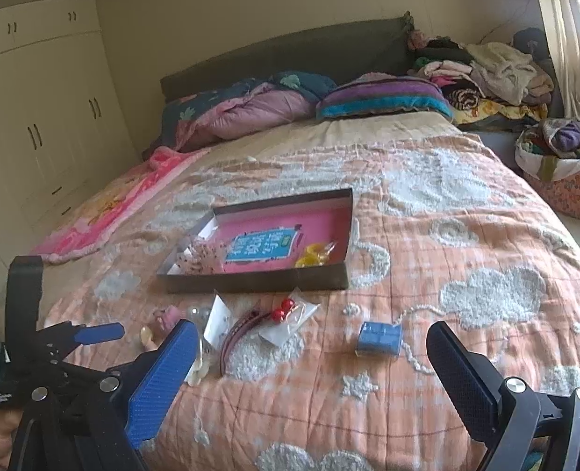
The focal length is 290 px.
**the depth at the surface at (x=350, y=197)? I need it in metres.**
0.518 m

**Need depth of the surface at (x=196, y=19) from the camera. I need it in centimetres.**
195.5 cm

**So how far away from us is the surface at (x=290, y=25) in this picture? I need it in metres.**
1.888 m

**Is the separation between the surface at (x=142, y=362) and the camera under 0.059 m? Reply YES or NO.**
NO

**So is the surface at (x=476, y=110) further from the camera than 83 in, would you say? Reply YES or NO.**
NO

